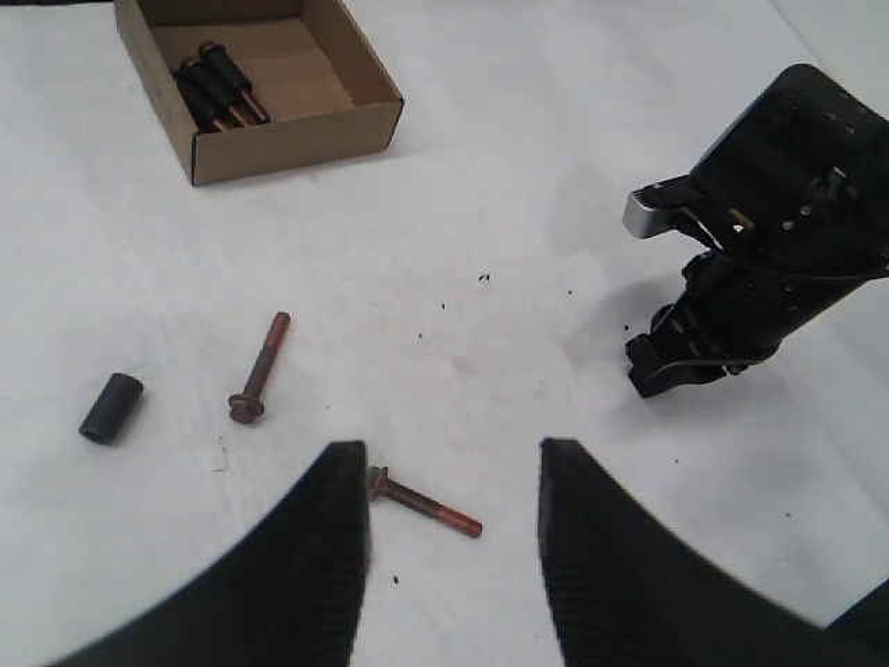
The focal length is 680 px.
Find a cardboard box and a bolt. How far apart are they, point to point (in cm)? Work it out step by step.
Cardboard box: at (325, 89), depth ~ 53.8 cm
Bolt: at (381, 485), depth ~ 38.8 cm
Offset in the image plane ~ 27.6 cm
Depth offset = 53.8 - 38.8 = 15.0 cm
Total distance = sqrt(offset in the image plane**2 + depth offset**2) = sqrt(27.6**2 + 15.0**2) = 31.4 cm
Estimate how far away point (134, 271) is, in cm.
41.3
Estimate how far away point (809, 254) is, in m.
0.359
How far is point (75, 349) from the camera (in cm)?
37.9
